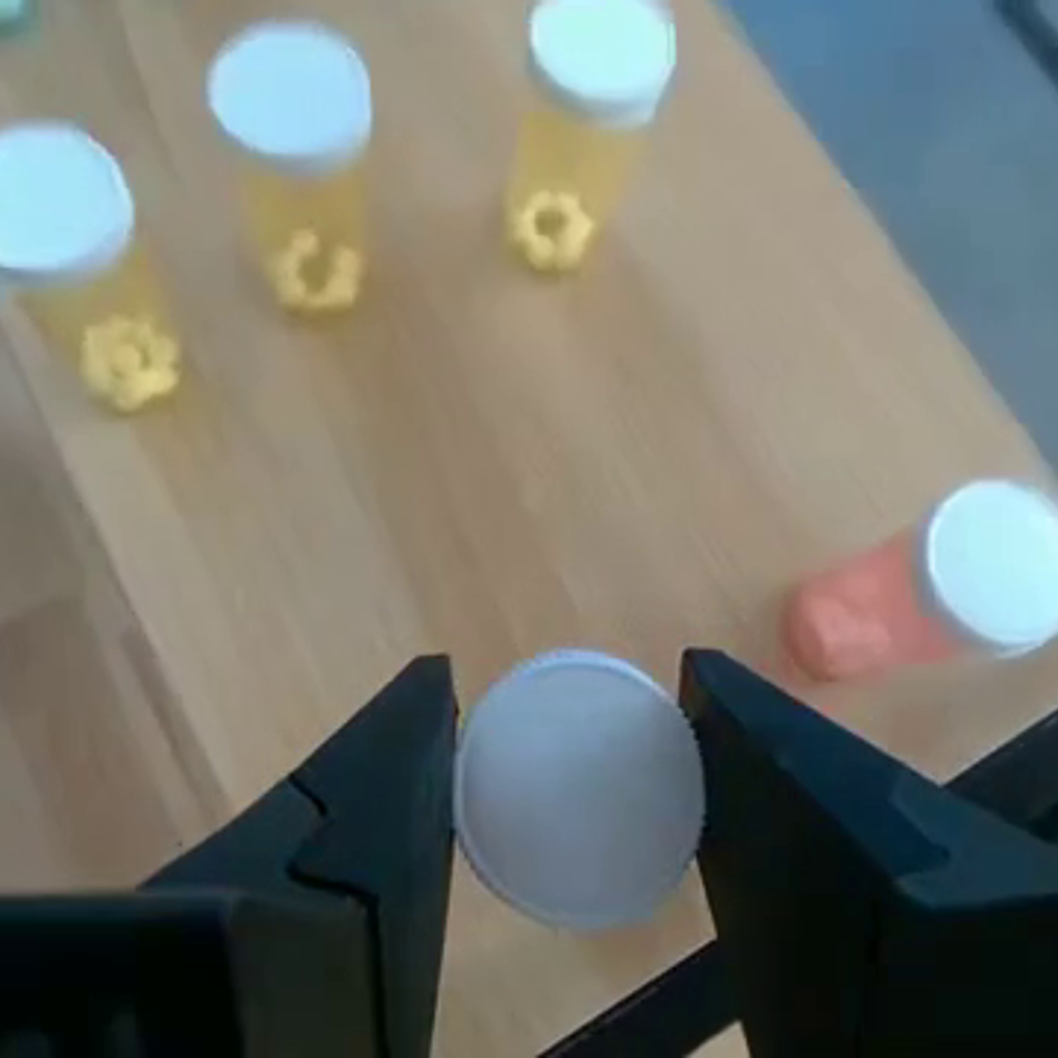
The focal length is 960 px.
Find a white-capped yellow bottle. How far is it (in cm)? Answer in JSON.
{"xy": [559, 207], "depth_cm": 20.5}
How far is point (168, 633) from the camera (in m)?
0.191
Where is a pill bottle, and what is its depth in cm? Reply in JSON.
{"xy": [42, 216], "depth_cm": 14.6}
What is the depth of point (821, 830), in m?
0.067
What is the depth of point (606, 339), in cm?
22.0
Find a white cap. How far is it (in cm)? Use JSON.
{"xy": [577, 797], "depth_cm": 9.0}
